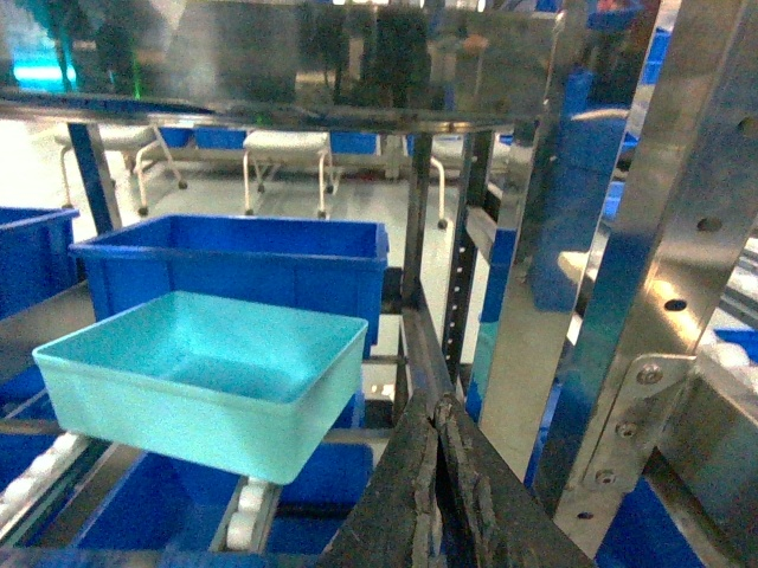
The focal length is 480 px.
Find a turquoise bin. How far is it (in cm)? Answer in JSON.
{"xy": [230, 401], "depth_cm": 47.2}
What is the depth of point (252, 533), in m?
0.447
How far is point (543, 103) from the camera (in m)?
0.187
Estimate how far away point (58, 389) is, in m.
0.531
